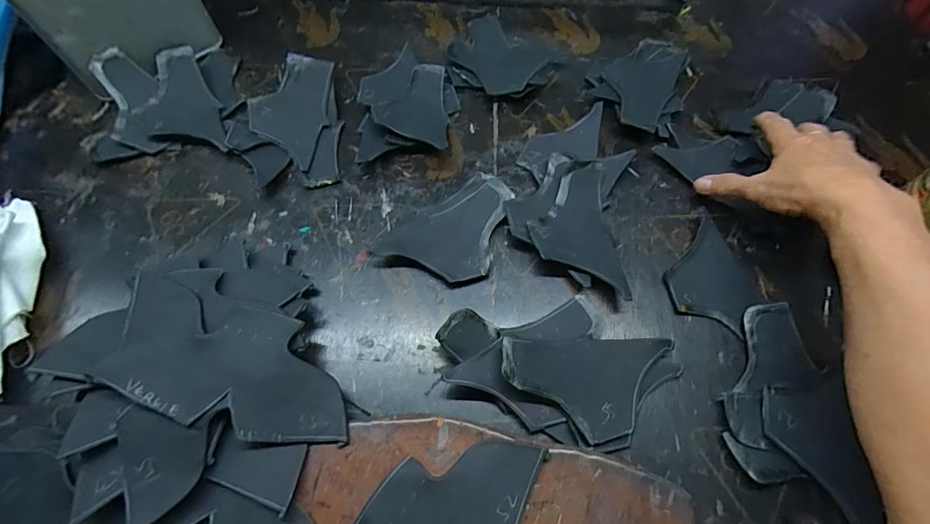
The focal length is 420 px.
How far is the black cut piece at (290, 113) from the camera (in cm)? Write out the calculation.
Edge pixels: (299, 54), (300, 170)
Physical span ≈ 12.7 cm
Span in the image = √((300 − 299)² + (170 − 54)²) = 116 px
Depth = focal length × physical span / span in the image = 420 × 12.7 / 116 = 46.0 cm
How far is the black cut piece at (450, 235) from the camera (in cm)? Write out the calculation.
Edge pixels: (380, 236), (487, 274)
Physical span ≈ 11.0 cm
Span in the image = √((487 − 380)² + (274 − 236)²) = 114 px
Depth = focal length × physical span / span in the image = 420 × 11.0 / 114 = 40.5 cm
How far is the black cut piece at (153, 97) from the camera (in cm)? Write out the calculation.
Edge pixels: (88, 65), (237, 65)
Physical span ≈ 16.0 cm
Span in the image = 237 − 88 = 149 px
Depth = focal length × physical span / span in the image = 420 × 16.0 / 149 = 45.1 cm
